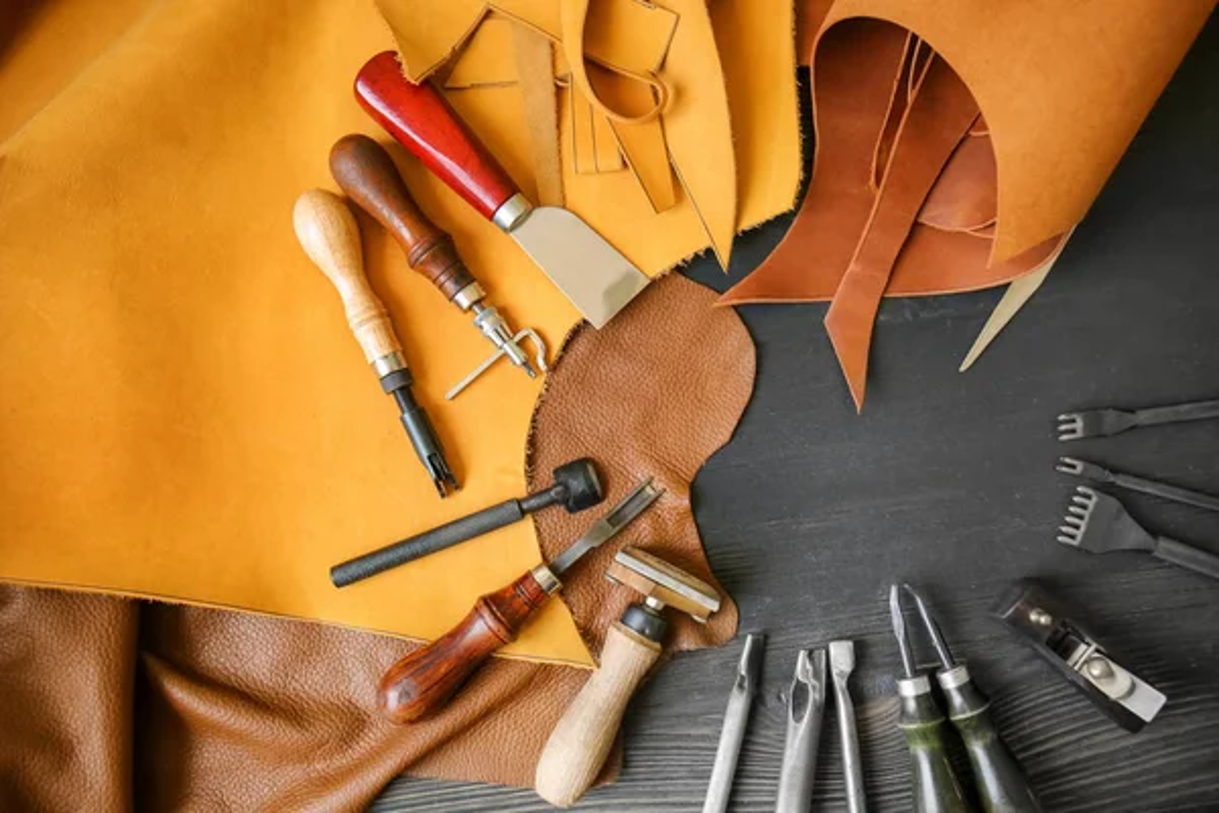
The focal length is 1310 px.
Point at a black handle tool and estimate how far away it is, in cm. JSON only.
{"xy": [480, 523], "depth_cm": 59.7}
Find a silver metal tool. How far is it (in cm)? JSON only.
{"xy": [1077, 655], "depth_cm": 58.0}
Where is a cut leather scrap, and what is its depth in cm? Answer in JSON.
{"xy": [899, 212], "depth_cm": 60.1}
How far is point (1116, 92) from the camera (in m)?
0.540
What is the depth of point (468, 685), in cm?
60.7
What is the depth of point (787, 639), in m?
0.611
